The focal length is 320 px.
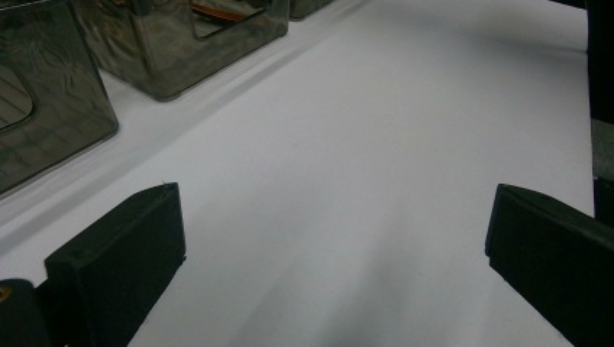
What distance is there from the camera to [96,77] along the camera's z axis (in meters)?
0.165

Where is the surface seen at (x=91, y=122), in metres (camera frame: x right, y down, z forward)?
(-0.120, -0.029, 0.174)

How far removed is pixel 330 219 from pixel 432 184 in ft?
0.225

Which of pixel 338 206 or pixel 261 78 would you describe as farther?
pixel 261 78

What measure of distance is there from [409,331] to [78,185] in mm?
175

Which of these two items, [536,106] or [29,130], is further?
[536,106]

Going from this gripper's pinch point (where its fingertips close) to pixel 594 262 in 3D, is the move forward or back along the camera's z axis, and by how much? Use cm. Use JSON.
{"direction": "back", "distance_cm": 5.3}

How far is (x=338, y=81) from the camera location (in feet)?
0.823

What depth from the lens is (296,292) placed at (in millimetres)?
137

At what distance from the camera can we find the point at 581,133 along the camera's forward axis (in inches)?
9.25

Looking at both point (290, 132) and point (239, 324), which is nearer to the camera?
point (239, 324)

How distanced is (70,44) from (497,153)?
0.253 metres

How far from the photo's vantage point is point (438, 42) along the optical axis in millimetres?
318

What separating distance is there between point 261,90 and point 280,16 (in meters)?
0.087

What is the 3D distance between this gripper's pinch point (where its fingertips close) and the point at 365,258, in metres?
0.053

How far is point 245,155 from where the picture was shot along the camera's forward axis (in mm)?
188

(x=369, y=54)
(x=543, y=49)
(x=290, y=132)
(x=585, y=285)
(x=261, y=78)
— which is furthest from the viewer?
(x=543, y=49)

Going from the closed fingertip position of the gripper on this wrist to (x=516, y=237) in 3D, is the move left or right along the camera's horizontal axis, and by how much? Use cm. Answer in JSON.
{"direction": "right", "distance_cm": 4.2}

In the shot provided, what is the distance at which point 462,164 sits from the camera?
0.201m

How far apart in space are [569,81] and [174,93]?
342 mm

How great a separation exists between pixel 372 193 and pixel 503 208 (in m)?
0.099

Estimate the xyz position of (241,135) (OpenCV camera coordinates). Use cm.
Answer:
(-4.2, -2.5, 20.0)

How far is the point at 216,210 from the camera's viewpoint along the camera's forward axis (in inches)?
6.32

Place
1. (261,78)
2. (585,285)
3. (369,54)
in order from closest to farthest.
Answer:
(585,285)
(261,78)
(369,54)

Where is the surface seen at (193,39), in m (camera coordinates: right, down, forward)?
(-0.075, -0.089, 0.206)

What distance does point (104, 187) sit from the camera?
0.164 metres

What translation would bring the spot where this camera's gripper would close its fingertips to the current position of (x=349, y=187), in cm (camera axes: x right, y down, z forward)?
(1.5, 0.0, 6.6)
